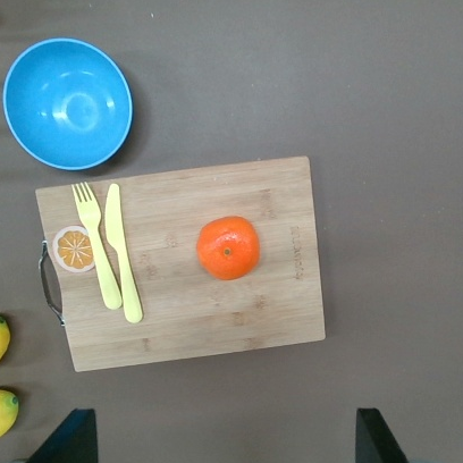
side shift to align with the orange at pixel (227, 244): Left: 0.02 metres.
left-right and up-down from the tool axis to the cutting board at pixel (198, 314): Left: 0.06 metres, down: 0.05 metres.
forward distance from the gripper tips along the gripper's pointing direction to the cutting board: 0.39 metres.
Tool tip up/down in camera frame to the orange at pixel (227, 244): Up.
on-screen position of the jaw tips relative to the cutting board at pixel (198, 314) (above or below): Below.
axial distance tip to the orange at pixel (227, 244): 0.33 metres.
